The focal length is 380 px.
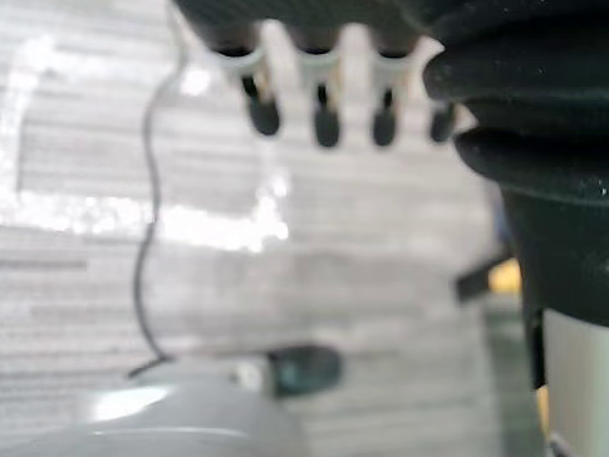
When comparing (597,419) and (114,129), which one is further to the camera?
(114,129)

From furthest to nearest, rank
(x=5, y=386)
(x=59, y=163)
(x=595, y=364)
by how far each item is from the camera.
(x=59, y=163), (x=5, y=386), (x=595, y=364)

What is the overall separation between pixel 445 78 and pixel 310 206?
534 mm

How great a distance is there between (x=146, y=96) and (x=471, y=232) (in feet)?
1.871

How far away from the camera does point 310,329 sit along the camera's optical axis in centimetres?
53.3

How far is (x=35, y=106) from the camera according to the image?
0.575 meters

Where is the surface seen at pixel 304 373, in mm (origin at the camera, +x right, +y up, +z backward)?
(2, -192, -511)

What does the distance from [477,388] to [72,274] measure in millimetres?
570

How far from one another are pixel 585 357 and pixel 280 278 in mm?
499

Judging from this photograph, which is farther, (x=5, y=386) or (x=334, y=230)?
(x=334, y=230)

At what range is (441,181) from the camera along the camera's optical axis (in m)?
0.656

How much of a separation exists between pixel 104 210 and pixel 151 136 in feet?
0.424

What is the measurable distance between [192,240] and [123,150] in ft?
0.556

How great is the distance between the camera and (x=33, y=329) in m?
0.480

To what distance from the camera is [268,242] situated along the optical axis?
0.565m

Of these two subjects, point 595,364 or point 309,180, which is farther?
point 309,180

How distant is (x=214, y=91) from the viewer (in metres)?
0.636

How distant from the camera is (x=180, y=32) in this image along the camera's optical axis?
26.24 inches

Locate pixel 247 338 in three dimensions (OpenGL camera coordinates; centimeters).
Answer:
(-7.2, -14.5, -51.3)

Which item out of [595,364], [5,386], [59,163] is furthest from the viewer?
[59,163]

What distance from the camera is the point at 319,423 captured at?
1.609ft

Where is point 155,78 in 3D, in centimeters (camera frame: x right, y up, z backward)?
(-23.4, 23.8, -62.5)

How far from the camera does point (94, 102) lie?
593 mm
